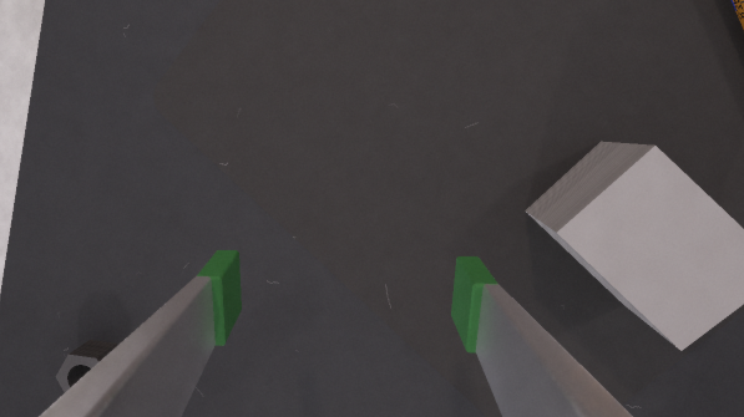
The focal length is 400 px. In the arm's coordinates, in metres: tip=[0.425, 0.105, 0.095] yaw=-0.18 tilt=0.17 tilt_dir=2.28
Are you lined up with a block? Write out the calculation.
Block: pixel (654, 239)
Spot straight below the gripper: (366, 228)
Gap right in the picture ~ 0.095 m
Gap up in the picture ~ 0.011 m, after correcting for the viewing angle (in raw pixels, the point is below the landing spot)
Picture right, in the arm's axes = (cos(yaw), sin(yaw)) = (cos(-0.18), sin(-0.18)) = (0.984, -0.179)
Picture up, in the arm's axes = (-sin(yaw), cos(yaw)) = (0.179, 0.984)
Move = gap right * picture right + gap up * picture up = 0.095 * (0.984, -0.179) + 0.011 * (0.179, 0.984) = (0.095, -0.006) m
Goal = tip + move = (0.425, 0.105) + (0.095, -0.006) = (0.520, 0.099) m
Length of the move = sqrt(0.095**2 + (-0.006)**2) = 0.095 m
Lined up (within 0.02 m)? 0.095 >= 0.02, so no
